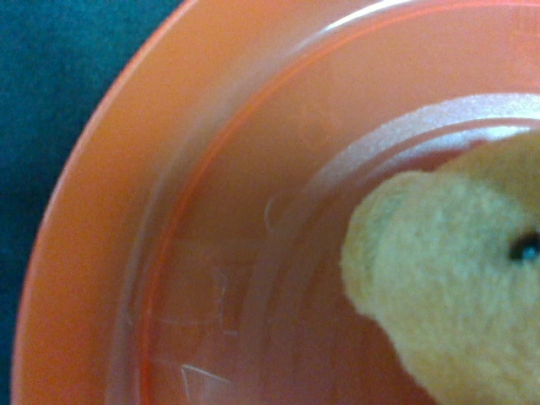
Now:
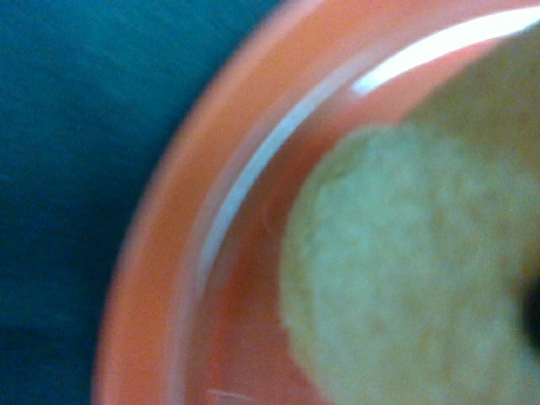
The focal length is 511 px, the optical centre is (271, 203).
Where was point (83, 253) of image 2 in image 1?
[24, 191]
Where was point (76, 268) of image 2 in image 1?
[16, 206]
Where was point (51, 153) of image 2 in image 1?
out of view
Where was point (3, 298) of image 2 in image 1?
out of view
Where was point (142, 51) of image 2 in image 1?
out of view
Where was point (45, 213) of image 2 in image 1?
out of view
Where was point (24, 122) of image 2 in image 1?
out of view
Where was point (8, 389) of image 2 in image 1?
out of view
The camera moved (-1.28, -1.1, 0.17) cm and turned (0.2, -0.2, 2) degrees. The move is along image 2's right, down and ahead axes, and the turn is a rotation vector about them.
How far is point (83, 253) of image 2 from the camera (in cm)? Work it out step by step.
Match in image 1: (24, 191)
Lens distortion: small
Corrected for the turn = (24, 191) rotated by (-0.2, 0.2, -2) degrees = (26, 201)
Shift in x = 26 - 83 = -57 px
Pixels from centre = 26 - 271 = -245 px
Depth = (focal length · move right - pixels from centre · move ahead) / shift = (511 · (-1.28) - (-245) · 0.17) / (-57) = (-654.08 - (-41.65)) / (-57) = -612.43 / (-57) = 10.7 cm
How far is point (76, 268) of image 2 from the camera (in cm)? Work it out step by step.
Match in image 1: (16, 206)
Lens distortion: small
Corrected for the turn = (16, 206) rotated by (-0.2, 0.2, -2) degrees = (18, 217)
Shift in x = 18 - 76 = -58 px
Pixels from centre = 18 - 271 = -253 px
Depth = (focal length · move right - pixels from centre · move ahead) / shift = (511 · (-1.28) - (-253) · 0.17) / (-58) = (-654.08 - (-43.01)) / (-58) = -611.07 / (-58) = 10.5 cm
